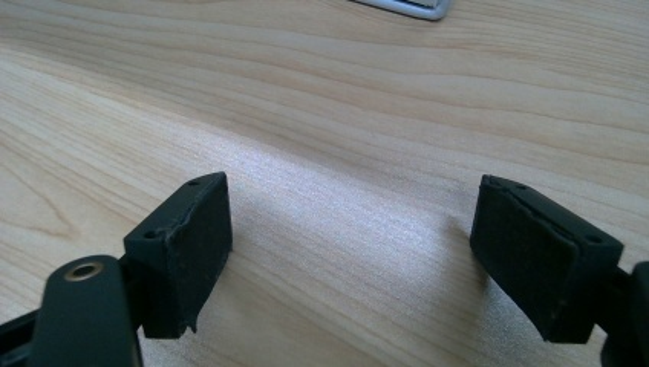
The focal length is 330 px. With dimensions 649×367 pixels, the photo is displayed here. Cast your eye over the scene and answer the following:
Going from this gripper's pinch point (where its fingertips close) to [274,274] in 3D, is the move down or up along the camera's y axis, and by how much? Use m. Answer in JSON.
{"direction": "down", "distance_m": 0.021}

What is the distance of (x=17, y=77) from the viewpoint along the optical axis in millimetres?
136

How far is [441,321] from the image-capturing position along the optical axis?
0.093 m

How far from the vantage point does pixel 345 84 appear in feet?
0.439

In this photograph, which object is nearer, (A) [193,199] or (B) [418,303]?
(A) [193,199]

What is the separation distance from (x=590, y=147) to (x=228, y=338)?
0.138 m

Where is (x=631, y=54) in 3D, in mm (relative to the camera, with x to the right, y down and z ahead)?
(132, -56, 142)

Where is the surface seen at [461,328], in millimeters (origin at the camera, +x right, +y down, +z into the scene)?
(38, 40, 92)

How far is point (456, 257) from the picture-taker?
10.1 centimetres

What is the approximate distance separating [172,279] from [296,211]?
0.167 ft

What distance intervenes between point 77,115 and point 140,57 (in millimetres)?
35

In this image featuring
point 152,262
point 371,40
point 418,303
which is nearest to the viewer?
point 152,262

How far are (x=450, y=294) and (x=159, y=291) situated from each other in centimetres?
7.7

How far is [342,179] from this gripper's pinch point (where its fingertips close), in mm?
8

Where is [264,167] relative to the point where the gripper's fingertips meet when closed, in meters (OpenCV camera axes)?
(-0.030, -0.012, 0.004)

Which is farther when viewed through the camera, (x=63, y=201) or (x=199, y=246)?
(x=63, y=201)

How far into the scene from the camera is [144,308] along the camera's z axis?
0.063 m

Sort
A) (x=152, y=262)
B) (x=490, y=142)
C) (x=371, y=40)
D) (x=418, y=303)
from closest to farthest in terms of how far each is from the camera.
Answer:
(x=152, y=262) < (x=418, y=303) < (x=490, y=142) < (x=371, y=40)

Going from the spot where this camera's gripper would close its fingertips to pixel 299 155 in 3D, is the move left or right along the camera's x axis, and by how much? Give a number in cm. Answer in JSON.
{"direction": "left", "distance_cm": 1.8}

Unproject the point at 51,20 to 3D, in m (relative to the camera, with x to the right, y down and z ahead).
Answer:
(-0.125, -0.075, 0.152)

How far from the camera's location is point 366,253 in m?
0.102

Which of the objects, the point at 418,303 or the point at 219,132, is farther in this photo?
the point at 219,132

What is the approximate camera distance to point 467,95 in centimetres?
13.1

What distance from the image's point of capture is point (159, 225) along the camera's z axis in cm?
6.5

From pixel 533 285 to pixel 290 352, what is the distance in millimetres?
62

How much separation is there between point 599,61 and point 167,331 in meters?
0.185

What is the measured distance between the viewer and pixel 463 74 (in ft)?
0.449
